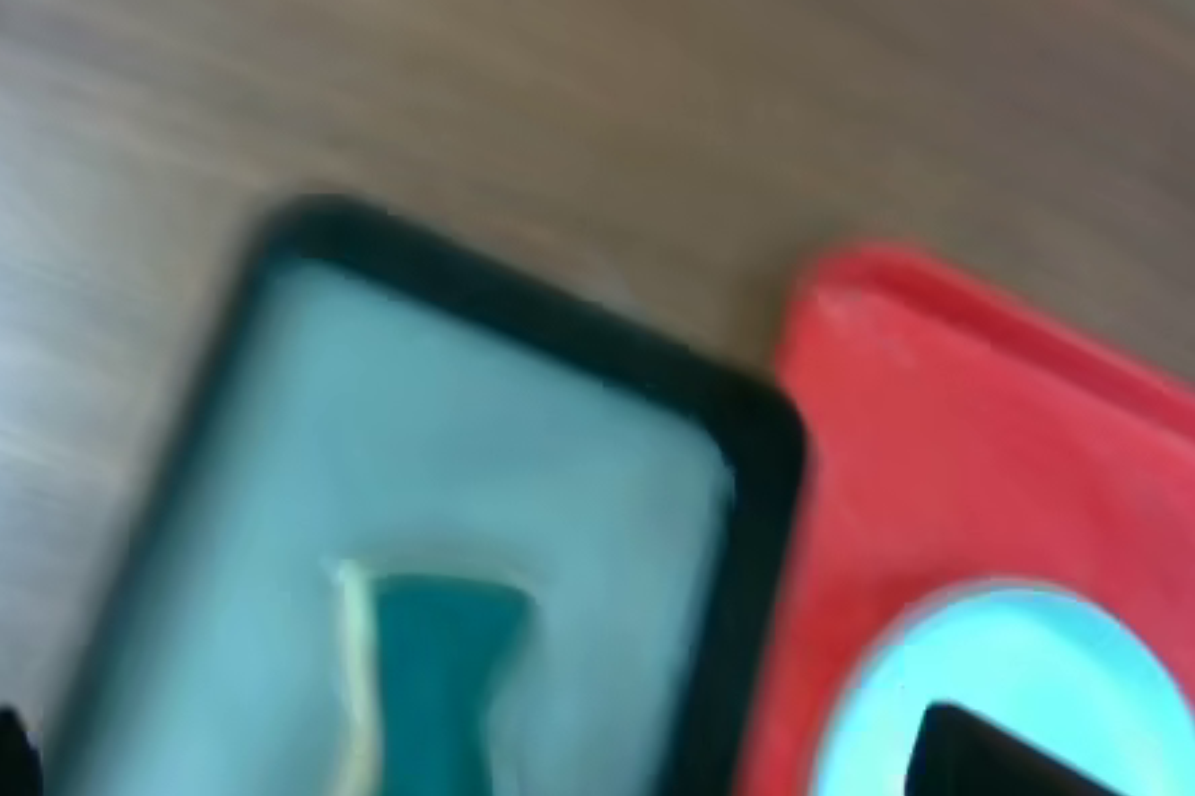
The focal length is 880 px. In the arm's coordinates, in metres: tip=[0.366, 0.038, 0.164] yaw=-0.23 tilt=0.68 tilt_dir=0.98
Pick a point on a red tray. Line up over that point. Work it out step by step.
Red tray: at (1021, 458)
Going straight down, the gripper lands at: (306, 650)
Error right in the image ~ 0.284 m
Error up in the image ~ 0.073 m
Image right, in the arm's axes = (cos(yaw), sin(yaw)) = (cos(-0.23), sin(-0.23)) = (0.974, -0.228)
Image up, in the arm's axes = (-sin(yaw), cos(yaw)) = (0.228, 0.974)
Move = error right * image right + error up * image up = 0.284 * (0.974, -0.228) + 0.073 * (0.228, 0.974) = (0.293, 0.006) m
New position = tip + move = (0.366, 0.038) + (0.293, 0.006) = (0.659, 0.044) m
Length of the move = sqrt(0.293**2 + 0.006**2) = 0.293 m
Lined up before moving (within 0.02 m)? 0.293 >= 0.02, so no
